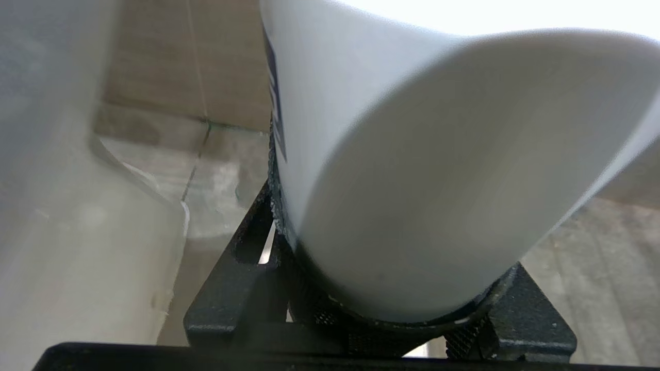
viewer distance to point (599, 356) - 43.6 cm
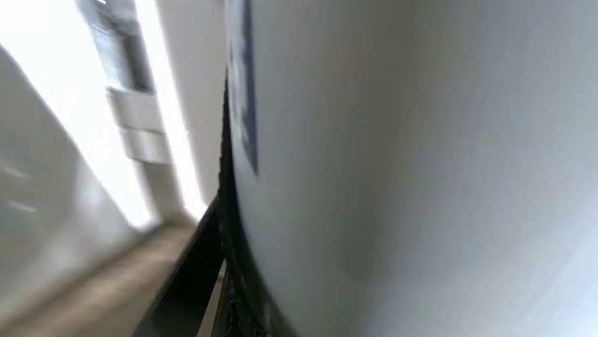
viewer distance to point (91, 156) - 30.9 cm
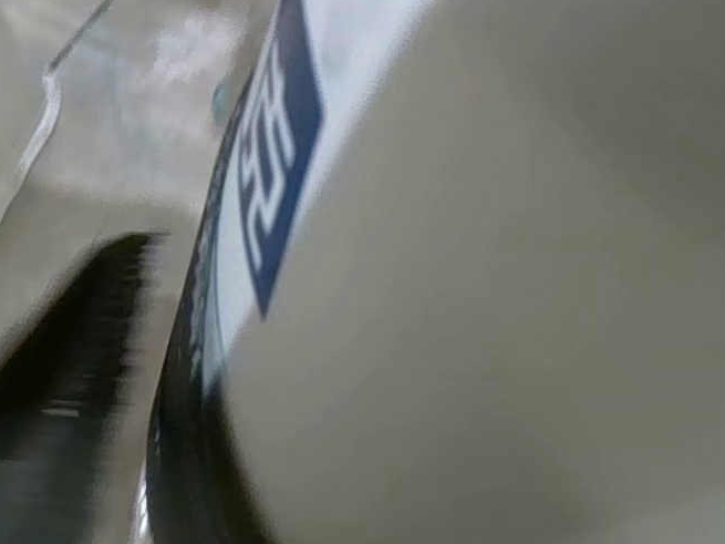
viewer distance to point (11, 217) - 27.5 cm
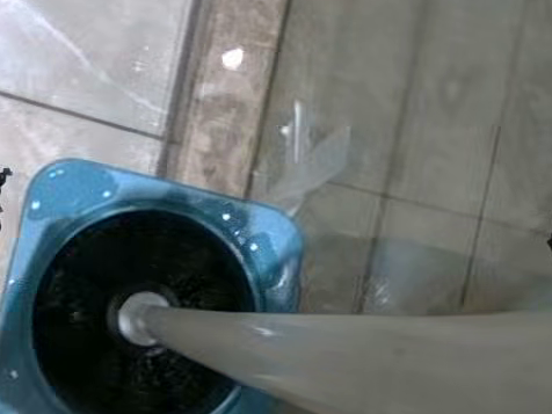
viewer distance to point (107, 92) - 45.2 cm
